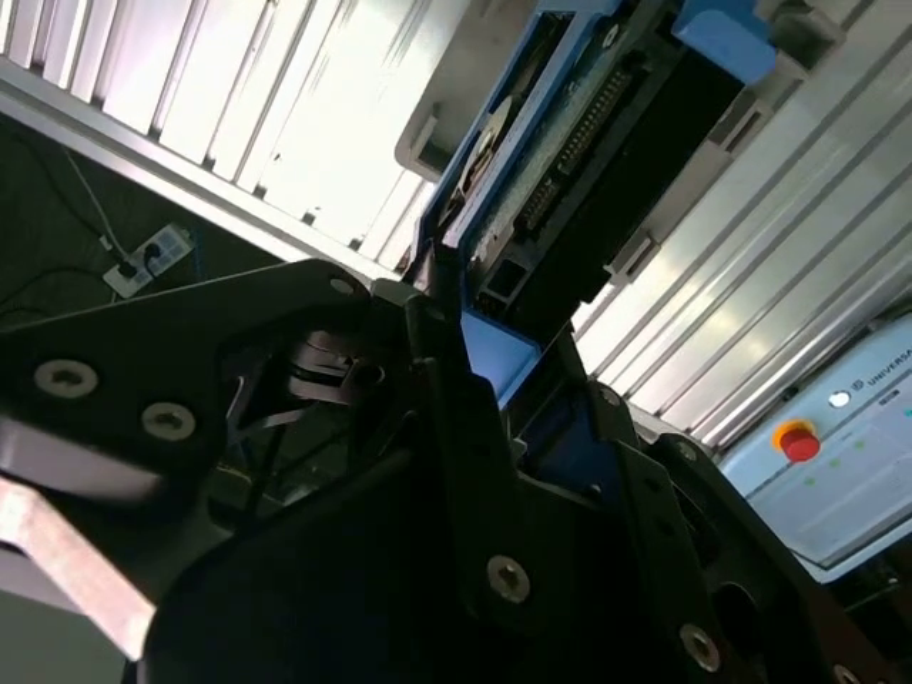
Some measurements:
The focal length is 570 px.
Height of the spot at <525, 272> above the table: 31 cm
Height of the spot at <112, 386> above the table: 36 cm
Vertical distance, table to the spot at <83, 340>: 36 cm
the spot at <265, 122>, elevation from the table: 0 cm
